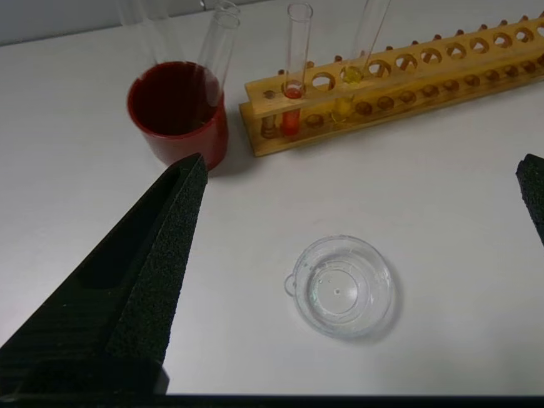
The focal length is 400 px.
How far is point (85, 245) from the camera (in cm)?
38.1
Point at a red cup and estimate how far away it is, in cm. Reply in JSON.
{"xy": [162, 100], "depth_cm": 38.3}
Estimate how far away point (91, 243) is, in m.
0.382
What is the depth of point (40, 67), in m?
0.454
